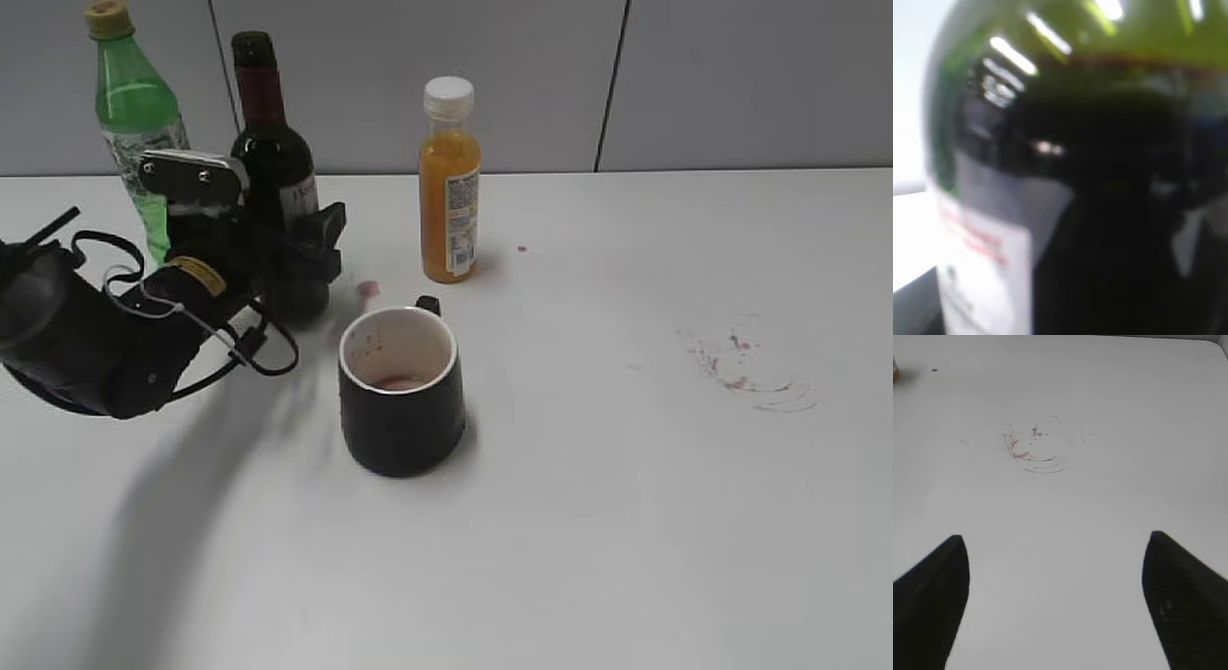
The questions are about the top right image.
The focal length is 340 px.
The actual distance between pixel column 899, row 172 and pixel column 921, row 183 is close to 0.7 in.
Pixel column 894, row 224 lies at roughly 10.0 in from the camera.
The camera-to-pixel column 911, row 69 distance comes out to 9.7 in.
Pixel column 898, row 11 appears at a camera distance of 9.0 in.
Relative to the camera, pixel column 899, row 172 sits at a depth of 11.1 in.
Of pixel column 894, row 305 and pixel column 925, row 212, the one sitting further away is pixel column 925, row 212.
